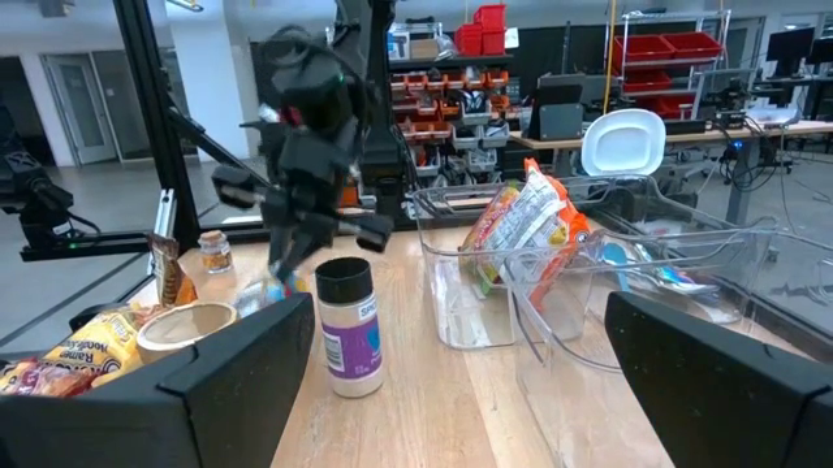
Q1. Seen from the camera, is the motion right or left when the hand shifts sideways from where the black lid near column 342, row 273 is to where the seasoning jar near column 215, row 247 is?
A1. left

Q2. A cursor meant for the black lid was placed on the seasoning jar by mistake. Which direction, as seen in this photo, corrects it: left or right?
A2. right

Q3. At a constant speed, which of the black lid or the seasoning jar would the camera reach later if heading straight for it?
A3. the seasoning jar

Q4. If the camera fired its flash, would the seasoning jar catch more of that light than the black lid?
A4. no

